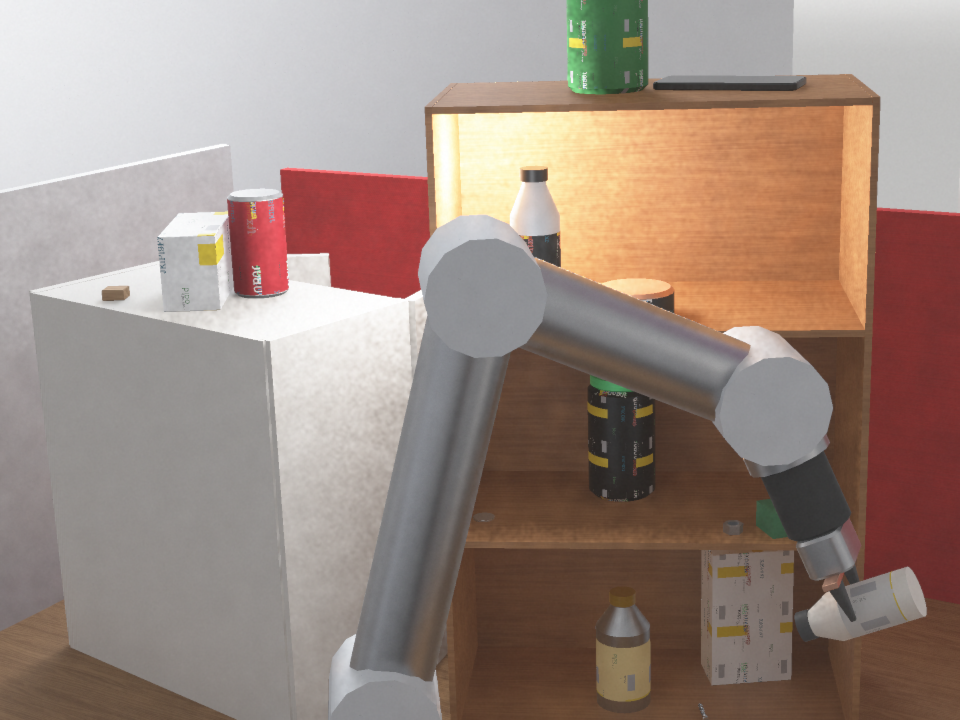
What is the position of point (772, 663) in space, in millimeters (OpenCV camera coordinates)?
(352, 365, 1904)

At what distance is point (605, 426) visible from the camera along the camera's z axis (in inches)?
71.68

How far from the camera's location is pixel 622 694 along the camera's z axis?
184.1 cm

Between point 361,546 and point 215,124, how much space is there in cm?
308.1

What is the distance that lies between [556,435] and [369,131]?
3331 millimetres

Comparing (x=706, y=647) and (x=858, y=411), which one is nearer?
(x=858, y=411)

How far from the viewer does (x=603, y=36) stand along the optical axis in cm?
165.5

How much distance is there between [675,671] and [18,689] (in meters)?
0.817

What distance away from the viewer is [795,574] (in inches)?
77.14

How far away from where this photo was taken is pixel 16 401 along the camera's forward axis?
7.482 ft

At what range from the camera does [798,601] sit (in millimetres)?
1969

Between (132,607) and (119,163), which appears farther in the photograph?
(119,163)

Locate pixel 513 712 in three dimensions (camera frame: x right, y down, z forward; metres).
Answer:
(0.039, 0.414, 1.858)

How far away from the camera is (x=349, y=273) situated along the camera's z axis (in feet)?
8.290

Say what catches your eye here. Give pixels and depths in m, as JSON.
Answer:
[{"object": "block", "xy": [115, 293], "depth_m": 1.892}, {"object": "bottle", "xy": [868, 608], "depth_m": 1.524}]

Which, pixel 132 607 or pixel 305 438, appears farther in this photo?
pixel 132 607

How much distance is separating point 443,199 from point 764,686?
2.325ft

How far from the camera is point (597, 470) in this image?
1.844 metres
